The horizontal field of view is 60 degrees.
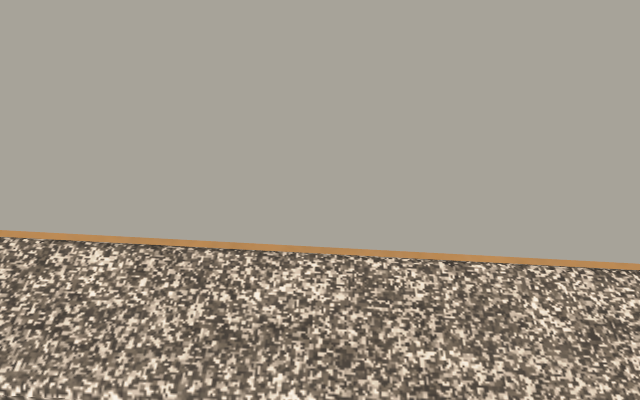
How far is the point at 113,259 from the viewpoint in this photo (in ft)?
2.133

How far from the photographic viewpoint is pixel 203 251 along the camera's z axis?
2.183 feet

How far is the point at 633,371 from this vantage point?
584 millimetres

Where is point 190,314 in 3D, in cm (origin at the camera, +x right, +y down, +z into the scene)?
(-14.1, 12.5, 60.6)

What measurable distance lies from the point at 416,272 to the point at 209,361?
256 mm

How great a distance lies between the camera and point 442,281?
650 millimetres

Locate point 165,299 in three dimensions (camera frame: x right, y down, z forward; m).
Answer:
(-0.171, 0.110, 0.617)

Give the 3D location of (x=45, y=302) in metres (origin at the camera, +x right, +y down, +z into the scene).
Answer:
(-0.300, 0.112, 0.608)

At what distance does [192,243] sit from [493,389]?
6.355 ft

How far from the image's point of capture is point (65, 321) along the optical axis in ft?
1.946

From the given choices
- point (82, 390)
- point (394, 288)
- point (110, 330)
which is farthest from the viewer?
point (394, 288)

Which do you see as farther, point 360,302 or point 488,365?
point 360,302

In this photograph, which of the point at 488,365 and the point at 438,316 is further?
the point at 438,316

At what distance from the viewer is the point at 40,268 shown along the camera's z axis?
0.637m

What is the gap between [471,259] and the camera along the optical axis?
2372 millimetres

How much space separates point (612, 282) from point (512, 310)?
0.137 meters

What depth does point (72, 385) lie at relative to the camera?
21.59 inches

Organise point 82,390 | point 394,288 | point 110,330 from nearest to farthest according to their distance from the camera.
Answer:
point 82,390, point 110,330, point 394,288

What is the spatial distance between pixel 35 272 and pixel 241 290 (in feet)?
0.774

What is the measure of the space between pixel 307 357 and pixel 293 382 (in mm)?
31

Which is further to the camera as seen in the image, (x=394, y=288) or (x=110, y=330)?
(x=394, y=288)

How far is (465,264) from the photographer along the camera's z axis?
0.670 meters
